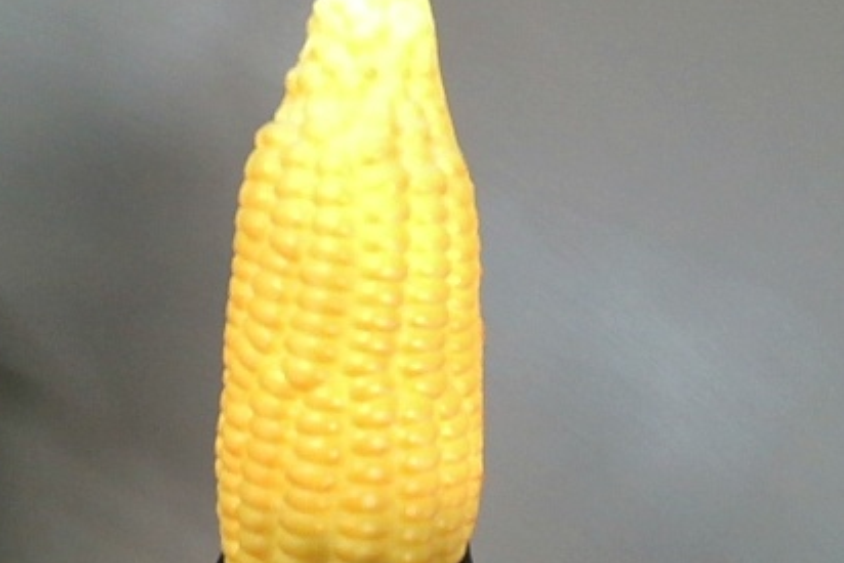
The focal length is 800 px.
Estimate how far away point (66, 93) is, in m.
0.316
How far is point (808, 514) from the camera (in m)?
0.349
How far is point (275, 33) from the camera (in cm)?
31.9
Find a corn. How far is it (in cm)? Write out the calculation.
Location: (351, 351)
Edges: (226, 347), (482, 347)
Size in the image = 482 - 226 = 256 px
Real size: about 4.1 cm
Depth = focal length * real size / size in the image = 800 * 4.1 / 256 = 12.8 cm
